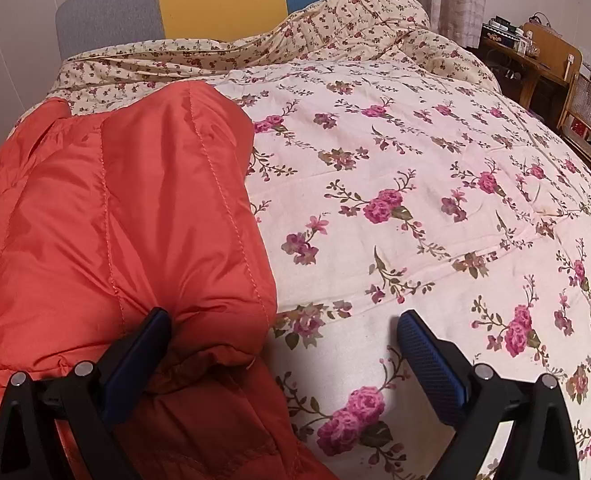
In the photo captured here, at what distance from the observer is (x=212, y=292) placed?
10.2 centimetres

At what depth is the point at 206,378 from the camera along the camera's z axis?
0.297 feet

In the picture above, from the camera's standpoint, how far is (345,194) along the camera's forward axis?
6.33 inches

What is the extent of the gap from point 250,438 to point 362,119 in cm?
23.0

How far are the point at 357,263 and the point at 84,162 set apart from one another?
15.4 centimetres

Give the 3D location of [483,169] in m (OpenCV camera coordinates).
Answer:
(0.152, -0.056, 0.178)

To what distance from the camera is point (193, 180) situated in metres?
0.112

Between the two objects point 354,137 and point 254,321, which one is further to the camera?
point 354,137

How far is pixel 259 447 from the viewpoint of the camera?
73 mm

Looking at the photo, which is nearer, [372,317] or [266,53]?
[372,317]

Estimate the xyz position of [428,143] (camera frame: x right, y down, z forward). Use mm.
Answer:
(108, -77, 194)

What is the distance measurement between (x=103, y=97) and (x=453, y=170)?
869mm

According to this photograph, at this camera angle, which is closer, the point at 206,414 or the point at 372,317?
the point at 206,414

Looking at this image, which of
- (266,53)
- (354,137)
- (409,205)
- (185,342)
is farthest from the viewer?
(266,53)

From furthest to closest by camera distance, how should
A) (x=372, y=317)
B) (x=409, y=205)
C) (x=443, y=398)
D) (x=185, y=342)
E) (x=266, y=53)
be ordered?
(x=266, y=53), (x=409, y=205), (x=372, y=317), (x=185, y=342), (x=443, y=398)

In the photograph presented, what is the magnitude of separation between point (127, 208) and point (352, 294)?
111 mm

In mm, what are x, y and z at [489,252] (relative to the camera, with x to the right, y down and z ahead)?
(115, 7, 133)

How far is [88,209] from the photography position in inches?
4.09

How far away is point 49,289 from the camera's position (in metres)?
0.080

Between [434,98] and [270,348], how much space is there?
11.78 inches

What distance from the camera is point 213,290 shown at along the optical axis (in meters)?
0.102

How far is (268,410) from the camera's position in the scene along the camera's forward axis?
3.32 inches

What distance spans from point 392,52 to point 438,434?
920mm
